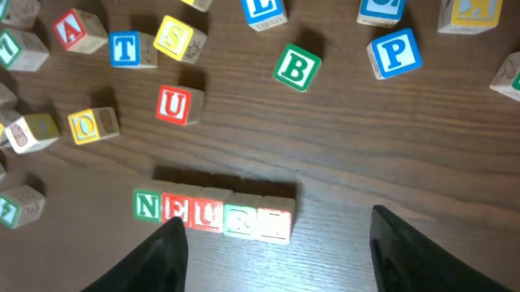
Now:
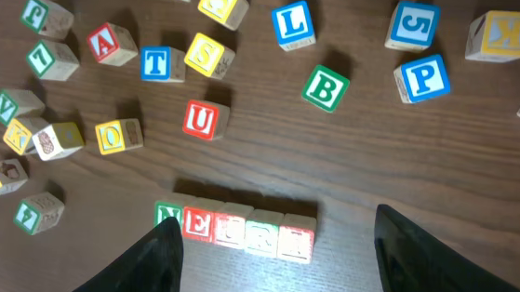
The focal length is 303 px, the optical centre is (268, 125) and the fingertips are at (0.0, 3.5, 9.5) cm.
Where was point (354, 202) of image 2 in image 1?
[332, 181]
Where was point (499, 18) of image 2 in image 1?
out of view
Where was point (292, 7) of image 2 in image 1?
out of view
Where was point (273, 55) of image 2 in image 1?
[245, 36]
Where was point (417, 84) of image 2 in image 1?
[389, 59]
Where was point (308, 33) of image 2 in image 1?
[277, 11]
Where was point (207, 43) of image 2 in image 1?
[176, 25]
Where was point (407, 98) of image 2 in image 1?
[379, 74]
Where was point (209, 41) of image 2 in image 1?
[178, 23]
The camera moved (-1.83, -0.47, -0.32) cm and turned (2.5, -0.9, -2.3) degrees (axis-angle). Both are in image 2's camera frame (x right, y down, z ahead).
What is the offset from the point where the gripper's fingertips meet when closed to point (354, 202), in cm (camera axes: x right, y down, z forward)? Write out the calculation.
Match in image 1: (332, 181)
Lens distortion: small
Without the rotation = (332, 181) rotated by (-2.5, 0.9, 2.3) degrees = (335, 198)
Parallax in x = 335 - 354 = -19 px
Pixels from centre = 335 - 268 = 67 px
Depth = (focal length * move right - pixels from centre * move ahead) / parallax = (303 * (-1.83) - 67 * (-0.32)) / (-19) = (-554.49 - (-21.44)) / (-19) = -533.05 / (-19) = 28.1 cm
Right of the camera = (x - centre x) * depth / focal length = (354 - 268) * 28.1 / 303 = 8.0 cm
Down from the camera = (y - centre y) * depth / focal length = (202 - 125) * 28.1 / 303 = 7.1 cm
From the fingertips = (right, down, depth) - fingertips = (8.0, 7.1, 28.1) - (0.0, 3.5, 9.5) = (8.0, 3.6, 18.6) cm
Between the fingers? no
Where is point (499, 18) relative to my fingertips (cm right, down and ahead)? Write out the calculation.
Match in image 1: out of view, so can't triangulate
Depth ≈ 21.3 cm
Right of the camera ≈ 16.4 cm
Down from the camera ≈ -7.7 cm
From the fingertips = (right, down, depth) - fingertips = (16.4, -7.7, 21.3) - (0.0, 3.5, 9.5) = (16.4, -11.2, 11.8) cm
Between the fingers? no
